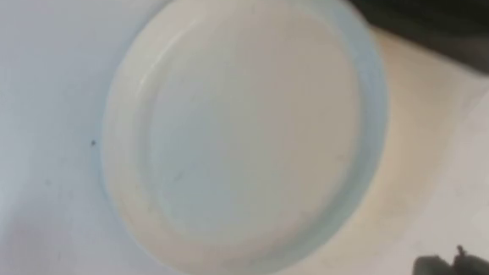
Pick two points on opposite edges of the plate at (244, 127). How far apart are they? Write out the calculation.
Real span ≈ 19.3 cm
Opposite edges: (102, 133), (385, 133)
Apparent span = 385 − 102 = 283 px
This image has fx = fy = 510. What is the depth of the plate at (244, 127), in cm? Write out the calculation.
Depth = focal length × real span ÷ apparent span = 510 × 19.3 ÷ 283 = 34.8 cm
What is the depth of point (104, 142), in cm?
36.0
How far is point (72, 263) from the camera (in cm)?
37.5
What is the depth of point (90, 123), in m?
0.388
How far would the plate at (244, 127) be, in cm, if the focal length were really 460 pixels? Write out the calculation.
Depth = focal length × real span ÷ apparent span = 460 × 19.3 ÷ 283 = 31.4 cm
